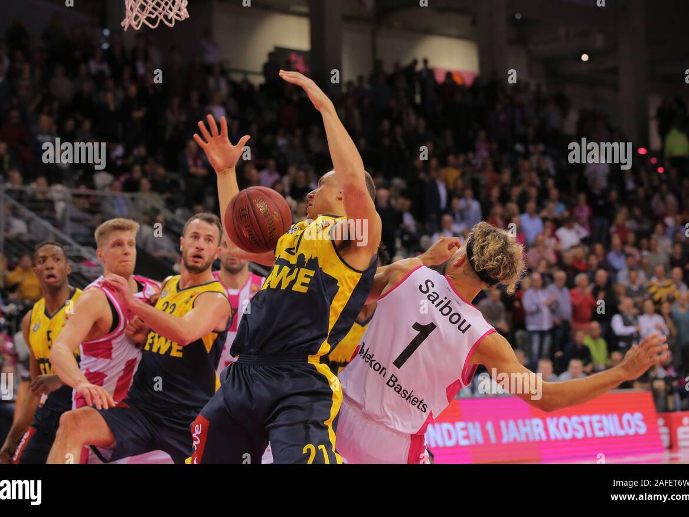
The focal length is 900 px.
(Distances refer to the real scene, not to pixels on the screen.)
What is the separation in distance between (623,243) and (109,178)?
975 cm

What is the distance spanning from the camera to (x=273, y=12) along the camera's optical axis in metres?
22.7

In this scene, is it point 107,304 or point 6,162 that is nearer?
point 107,304

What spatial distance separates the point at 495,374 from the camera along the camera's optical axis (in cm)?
430

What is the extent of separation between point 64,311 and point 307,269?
2.73 metres

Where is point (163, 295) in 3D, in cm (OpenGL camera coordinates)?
(-113, -23, -564)

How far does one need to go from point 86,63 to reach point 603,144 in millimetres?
12316

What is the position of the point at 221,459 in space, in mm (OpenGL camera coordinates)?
(-542, -885, -3954)

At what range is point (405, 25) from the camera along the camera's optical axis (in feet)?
83.3

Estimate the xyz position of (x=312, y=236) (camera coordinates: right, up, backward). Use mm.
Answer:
(-146, 103, -4116)

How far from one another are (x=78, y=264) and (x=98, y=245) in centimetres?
637

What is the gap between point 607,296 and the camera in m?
14.6

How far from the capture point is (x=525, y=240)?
51.6 feet

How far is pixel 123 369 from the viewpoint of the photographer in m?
5.76

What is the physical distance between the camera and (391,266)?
175 inches

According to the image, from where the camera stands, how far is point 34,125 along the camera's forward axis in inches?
543

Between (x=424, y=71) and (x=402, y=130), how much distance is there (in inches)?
96.4

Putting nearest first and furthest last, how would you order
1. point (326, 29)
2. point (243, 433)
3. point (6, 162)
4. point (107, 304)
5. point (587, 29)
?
point (243, 433) < point (107, 304) < point (6, 162) < point (326, 29) < point (587, 29)

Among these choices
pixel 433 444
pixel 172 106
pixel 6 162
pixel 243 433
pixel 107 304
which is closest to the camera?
pixel 243 433

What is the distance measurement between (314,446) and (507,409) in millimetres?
7640

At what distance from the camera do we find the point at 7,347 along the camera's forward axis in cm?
1050

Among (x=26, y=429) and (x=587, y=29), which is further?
(x=587, y=29)
